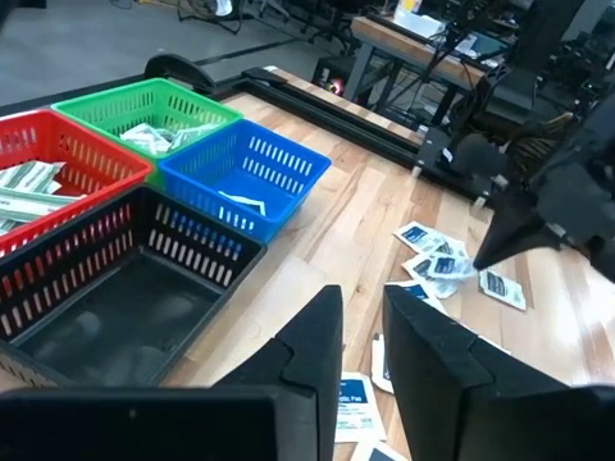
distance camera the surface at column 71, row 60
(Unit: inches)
approx. 98.3 inches

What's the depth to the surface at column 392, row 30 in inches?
approx. 70.2 inches

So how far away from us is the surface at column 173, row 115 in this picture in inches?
approx. 19.1 inches

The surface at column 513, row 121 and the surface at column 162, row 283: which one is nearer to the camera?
the surface at column 162, row 283

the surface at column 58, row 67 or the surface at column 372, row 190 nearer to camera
the surface at column 372, row 190

